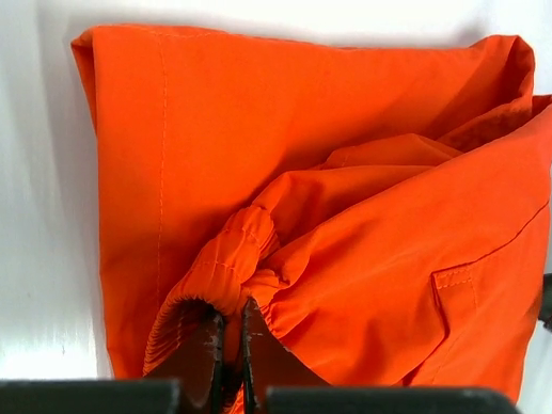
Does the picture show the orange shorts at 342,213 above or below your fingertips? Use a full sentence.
In the picture, the orange shorts at 342,213 is above the fingertips.
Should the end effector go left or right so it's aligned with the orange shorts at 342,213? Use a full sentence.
To center on the orange shorts at 342,213, the arm must translate right.
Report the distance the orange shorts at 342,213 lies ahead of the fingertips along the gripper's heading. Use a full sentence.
Moving straight along its axis, the tool tip reaches the level of the orange shorts at 342,213 after 1.7 inches.
